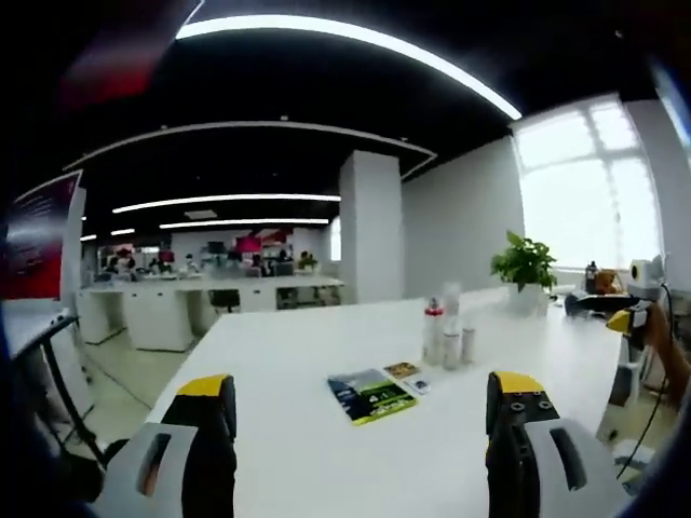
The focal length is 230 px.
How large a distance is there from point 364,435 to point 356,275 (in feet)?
9.046

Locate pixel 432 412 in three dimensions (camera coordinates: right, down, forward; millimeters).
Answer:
(124, 229, 307)

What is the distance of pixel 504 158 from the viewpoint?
213.4cm

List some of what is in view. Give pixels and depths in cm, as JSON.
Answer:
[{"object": "bottles", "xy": [449, 337], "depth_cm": 45.7}, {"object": "white table", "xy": [290, 433], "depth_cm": 26.4}]

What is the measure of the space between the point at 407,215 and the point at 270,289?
2.933 meters

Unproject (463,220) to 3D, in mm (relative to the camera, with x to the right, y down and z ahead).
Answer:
(1506, -718, 2912)

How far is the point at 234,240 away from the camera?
475.4 cm

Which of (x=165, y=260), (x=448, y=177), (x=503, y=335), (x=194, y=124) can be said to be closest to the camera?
(x=503, y=335)

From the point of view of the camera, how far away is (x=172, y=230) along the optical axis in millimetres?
4587

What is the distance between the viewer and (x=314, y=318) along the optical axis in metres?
0.951

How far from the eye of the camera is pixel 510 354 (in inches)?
18.62

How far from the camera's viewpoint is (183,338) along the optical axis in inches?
78.46

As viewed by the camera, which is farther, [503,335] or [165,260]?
[165,260]

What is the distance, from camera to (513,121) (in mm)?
1869

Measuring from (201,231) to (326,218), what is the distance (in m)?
3.387

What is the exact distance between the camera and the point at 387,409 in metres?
0.327

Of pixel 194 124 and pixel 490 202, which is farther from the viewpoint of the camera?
pixel 490 202

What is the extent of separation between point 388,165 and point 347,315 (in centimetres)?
278.7
